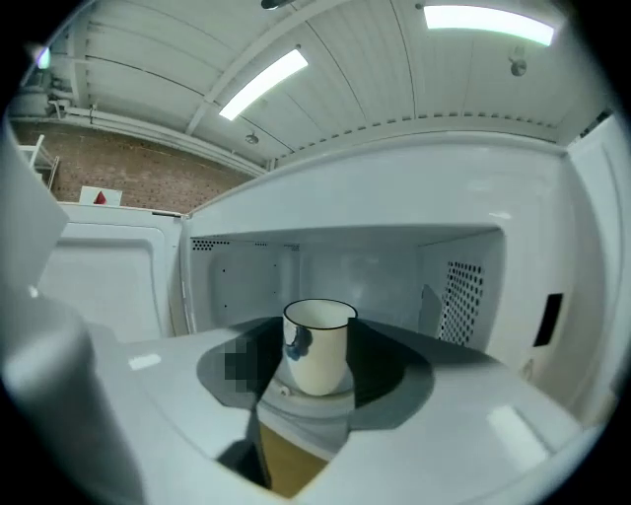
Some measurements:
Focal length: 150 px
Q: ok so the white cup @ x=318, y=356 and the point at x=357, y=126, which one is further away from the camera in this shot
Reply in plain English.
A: I think the point at x=357, y=126.
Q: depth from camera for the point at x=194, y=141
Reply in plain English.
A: It's about 1595 mm away.
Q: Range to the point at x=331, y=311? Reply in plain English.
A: Around 139 mm.
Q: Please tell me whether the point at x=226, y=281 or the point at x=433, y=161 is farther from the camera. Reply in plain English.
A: That would be the point at x=226, y=281.
